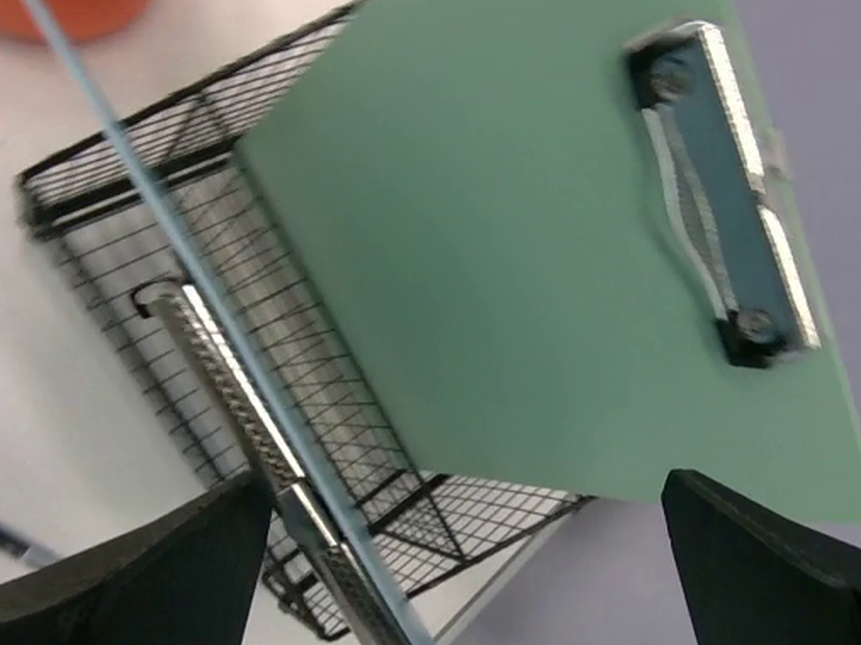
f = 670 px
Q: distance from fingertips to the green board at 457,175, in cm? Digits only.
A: 14.4
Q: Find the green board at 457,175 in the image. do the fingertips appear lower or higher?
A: lower
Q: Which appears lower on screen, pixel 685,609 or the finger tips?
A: pixel 685,609
